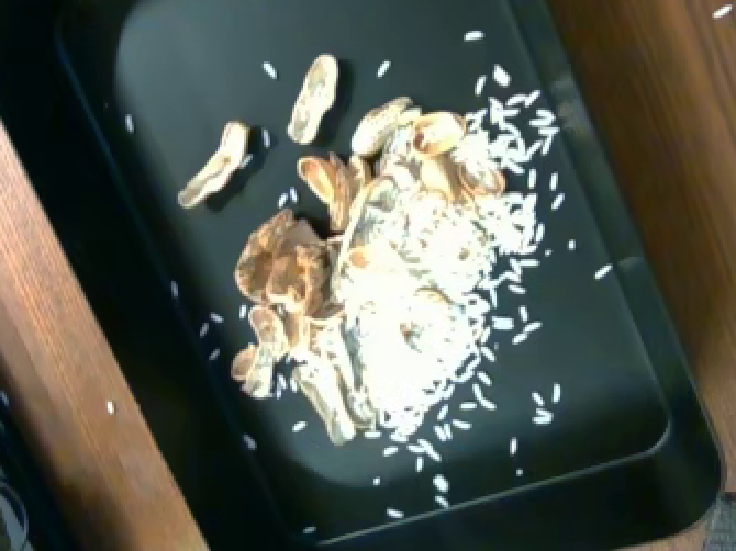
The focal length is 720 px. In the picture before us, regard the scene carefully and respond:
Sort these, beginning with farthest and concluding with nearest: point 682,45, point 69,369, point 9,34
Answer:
point 69,369
point 9,34
point 682,45

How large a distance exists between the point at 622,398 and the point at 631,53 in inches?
4.81

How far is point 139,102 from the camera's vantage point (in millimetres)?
283

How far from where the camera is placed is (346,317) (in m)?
0.269

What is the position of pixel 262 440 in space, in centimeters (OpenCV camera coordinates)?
(-4.5, 7.0, 30.3)

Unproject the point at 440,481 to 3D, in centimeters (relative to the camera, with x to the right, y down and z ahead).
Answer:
(2.9, 8.4, 28.8)

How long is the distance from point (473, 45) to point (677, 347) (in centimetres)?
12.2

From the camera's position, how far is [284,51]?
0.265 m

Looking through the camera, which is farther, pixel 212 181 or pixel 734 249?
pixel 212 181

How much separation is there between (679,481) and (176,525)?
0.215 metres

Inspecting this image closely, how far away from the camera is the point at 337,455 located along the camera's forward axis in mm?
296

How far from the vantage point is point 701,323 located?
0.253 metres

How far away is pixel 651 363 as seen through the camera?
10.14 inches

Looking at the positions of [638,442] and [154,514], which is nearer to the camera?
[638,442]

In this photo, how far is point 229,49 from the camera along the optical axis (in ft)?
0.886

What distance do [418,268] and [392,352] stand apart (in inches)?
1.39

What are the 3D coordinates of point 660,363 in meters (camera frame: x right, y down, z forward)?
(0.104, 0.031, 0.253)

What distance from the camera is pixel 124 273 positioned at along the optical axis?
0.919 feet

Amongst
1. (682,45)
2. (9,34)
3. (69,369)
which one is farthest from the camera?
(69,369)

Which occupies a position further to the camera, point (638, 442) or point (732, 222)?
point (638, 442)

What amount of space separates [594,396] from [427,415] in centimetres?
6.4

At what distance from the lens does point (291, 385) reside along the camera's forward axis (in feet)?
0.962
